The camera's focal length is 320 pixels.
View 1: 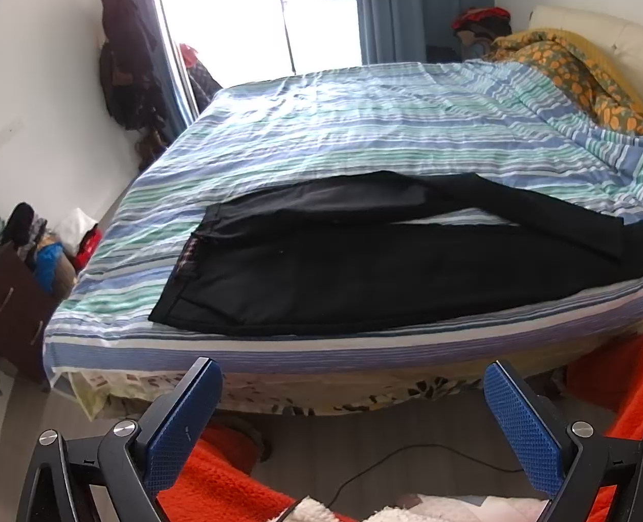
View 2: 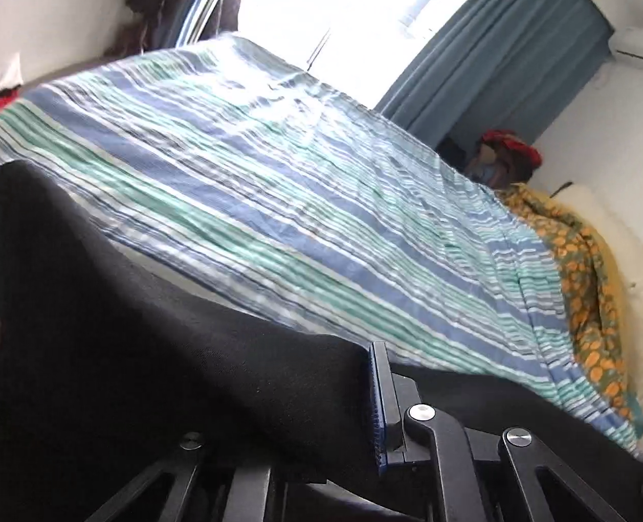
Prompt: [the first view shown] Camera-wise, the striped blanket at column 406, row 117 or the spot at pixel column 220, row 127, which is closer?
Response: the striped blanket at column 406, row 117

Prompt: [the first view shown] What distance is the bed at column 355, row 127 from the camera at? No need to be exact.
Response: 38 inches from the camera.

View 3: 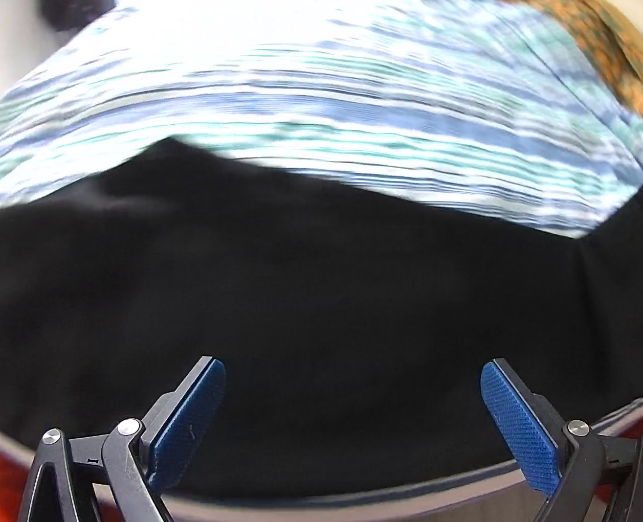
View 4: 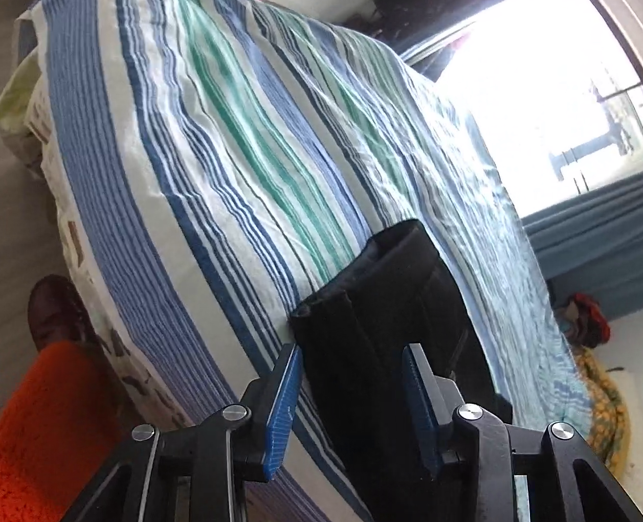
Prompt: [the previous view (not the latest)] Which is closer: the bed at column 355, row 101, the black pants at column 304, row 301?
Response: The black pants, by the look of it.

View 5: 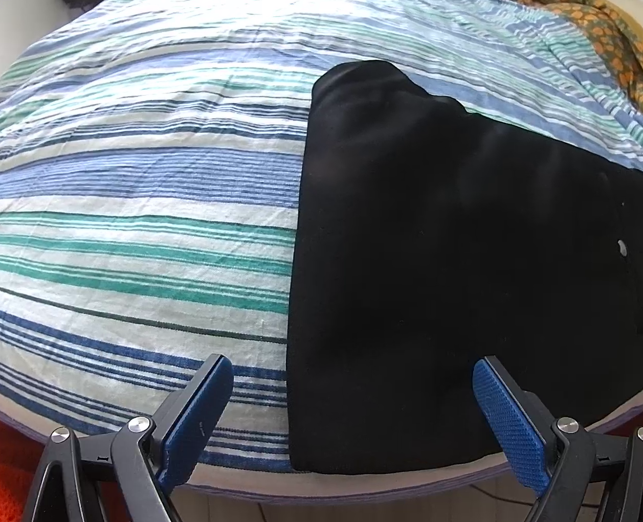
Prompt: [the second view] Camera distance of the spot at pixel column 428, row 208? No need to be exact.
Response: Somewhere near 39 inches.

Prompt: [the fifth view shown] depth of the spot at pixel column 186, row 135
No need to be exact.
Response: About 8 inches.

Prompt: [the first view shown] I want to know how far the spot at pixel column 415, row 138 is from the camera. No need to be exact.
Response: Somewhere near 33 inches.

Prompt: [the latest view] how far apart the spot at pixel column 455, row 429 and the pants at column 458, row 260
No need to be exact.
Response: That's roughly 3 inches.

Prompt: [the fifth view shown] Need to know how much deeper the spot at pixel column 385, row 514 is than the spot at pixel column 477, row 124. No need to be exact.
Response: Approximately 9 inches.

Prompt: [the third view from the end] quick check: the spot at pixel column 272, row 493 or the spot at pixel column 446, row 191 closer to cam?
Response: That's the spot at pixel column 272, row 493.

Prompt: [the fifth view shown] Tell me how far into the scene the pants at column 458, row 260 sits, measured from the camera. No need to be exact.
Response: 6 inches.

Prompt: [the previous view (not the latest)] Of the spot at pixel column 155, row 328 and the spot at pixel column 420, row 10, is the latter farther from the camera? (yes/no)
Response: Yes

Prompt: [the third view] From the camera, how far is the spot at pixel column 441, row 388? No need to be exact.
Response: 7 inches or so.

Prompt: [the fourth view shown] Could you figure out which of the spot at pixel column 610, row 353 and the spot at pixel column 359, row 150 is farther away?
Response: The spot at pixel column 610, row 353, I'd say.

